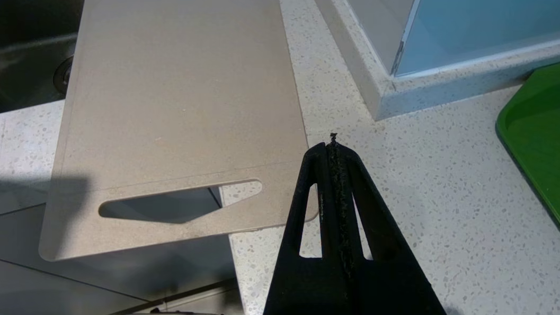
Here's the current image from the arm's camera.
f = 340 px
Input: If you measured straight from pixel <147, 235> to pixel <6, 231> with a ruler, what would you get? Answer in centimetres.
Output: It's about 19.4 centimetres.
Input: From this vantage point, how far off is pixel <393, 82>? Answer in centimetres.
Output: 32.6 centimetres from the camera.
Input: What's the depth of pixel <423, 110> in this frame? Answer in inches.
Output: The camera is 14.3 inches from pixel <423, 110>.
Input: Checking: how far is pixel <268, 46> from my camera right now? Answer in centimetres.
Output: Maybe 42.1 centimetres.
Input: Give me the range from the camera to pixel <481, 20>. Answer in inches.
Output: Its depth is about 11.3 inches.
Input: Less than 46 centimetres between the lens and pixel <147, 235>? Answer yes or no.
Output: yes
